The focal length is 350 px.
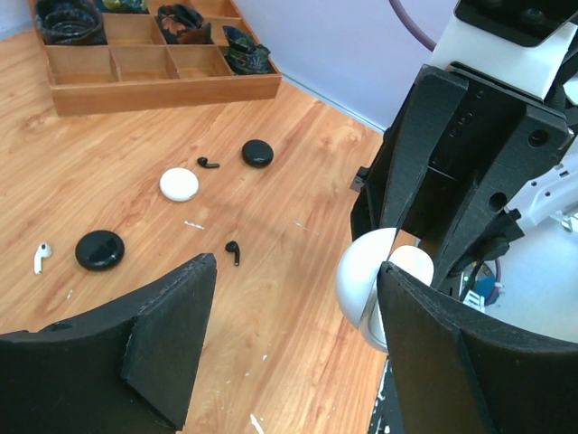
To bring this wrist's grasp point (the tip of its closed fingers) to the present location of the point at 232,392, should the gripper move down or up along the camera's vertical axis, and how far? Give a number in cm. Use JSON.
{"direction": "down", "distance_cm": 16.0}

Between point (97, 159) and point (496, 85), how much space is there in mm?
468

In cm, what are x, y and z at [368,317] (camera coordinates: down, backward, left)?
(4.2, -15.0, -3.2)

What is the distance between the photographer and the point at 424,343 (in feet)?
0.30

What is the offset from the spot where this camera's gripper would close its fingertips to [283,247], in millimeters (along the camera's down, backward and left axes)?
(18, -330, 15)

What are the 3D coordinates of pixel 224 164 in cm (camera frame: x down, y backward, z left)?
(-8.4, -52.8, 10.5)

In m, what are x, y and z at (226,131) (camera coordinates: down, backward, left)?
(-0.142, -0.566, 0.110)

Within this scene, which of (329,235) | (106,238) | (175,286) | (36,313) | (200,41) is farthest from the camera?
(200,41)

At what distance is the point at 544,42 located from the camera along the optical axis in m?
0.16

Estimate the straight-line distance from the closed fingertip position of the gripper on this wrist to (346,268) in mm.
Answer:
23

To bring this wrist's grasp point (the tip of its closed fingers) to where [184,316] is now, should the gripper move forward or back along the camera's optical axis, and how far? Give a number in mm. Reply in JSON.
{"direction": "back", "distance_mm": 38}

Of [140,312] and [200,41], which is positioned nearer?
[140,312]

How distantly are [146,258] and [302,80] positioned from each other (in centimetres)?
54.3

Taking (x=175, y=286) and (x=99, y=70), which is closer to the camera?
(x=175, y=286)

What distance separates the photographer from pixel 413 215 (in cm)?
21.9

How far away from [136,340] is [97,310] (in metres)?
0.02

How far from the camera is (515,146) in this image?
160mm

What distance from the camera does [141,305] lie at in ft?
0.29

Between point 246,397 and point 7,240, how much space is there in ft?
1.01

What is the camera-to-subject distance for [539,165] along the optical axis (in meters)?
0.16

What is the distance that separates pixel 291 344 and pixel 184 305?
32.3 centimetres

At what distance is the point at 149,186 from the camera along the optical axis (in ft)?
1.53

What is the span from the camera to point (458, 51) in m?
0.17

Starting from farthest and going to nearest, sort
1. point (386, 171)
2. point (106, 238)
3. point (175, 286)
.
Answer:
point (106, 238) → point (386, 171) → point (175, 286)

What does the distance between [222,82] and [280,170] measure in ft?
0.56

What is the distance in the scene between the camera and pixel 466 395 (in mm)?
68

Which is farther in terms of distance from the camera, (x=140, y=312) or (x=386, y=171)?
(x=386, y=171)
